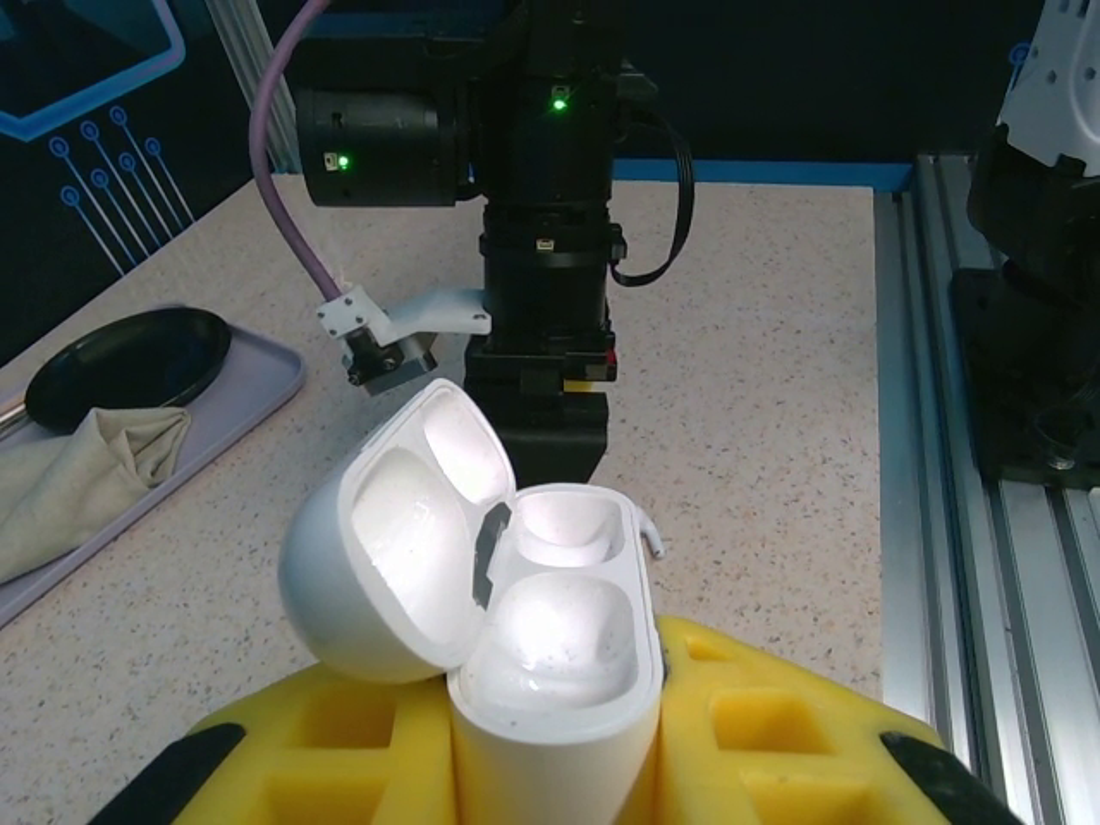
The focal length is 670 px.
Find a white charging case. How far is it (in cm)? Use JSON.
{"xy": [421, 571], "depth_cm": 6.6}
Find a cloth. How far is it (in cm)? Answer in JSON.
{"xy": [66, 485], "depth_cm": 39.5}
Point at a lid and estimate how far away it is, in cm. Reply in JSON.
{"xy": [387, 550], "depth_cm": 6.3}
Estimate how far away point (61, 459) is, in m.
0.40
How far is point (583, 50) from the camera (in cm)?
23.1
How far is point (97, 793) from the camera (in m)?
0.30
